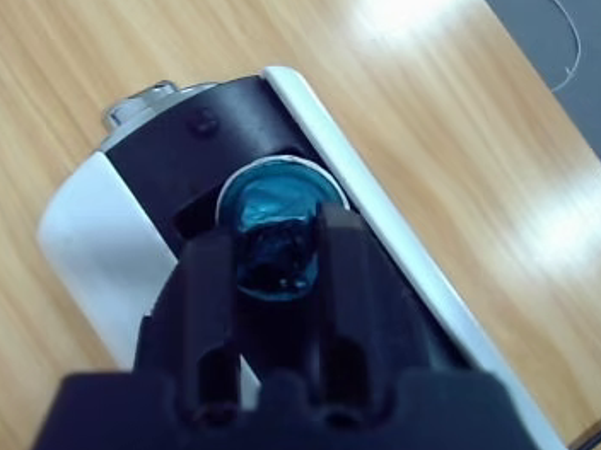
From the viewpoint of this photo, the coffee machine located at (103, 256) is 12.9 cm away.
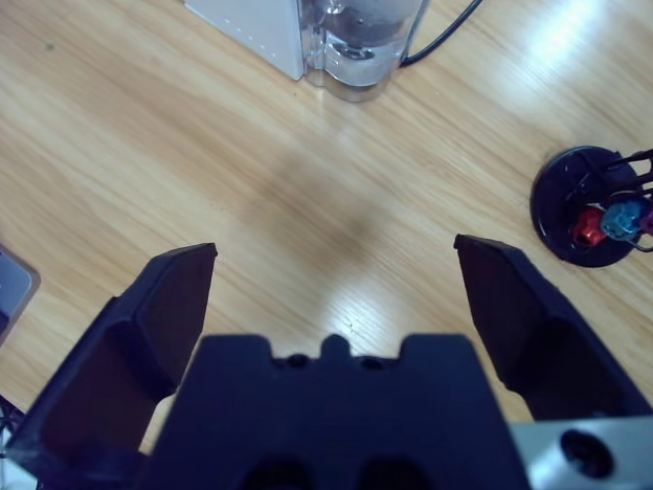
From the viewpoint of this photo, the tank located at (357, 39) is 20.9 cm away.
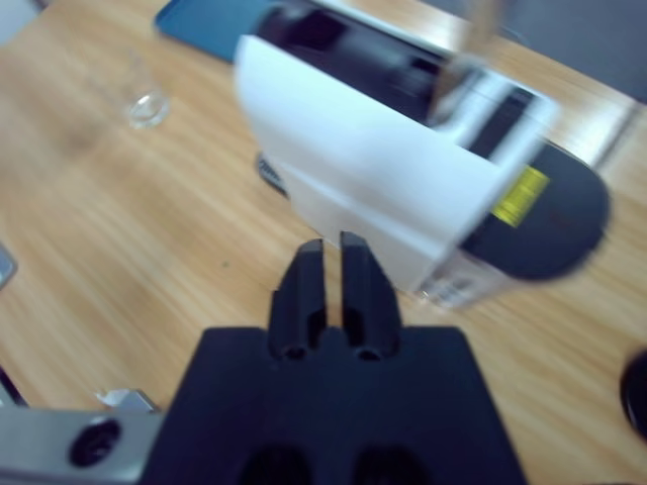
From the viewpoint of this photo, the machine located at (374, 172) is 19.1 cm away.
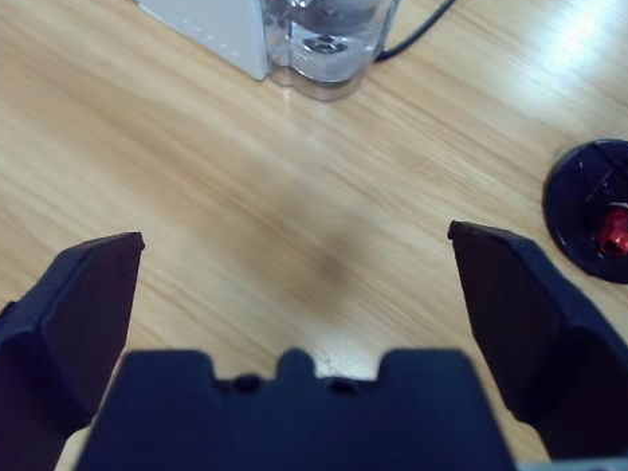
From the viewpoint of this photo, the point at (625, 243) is 26.9 cm away.
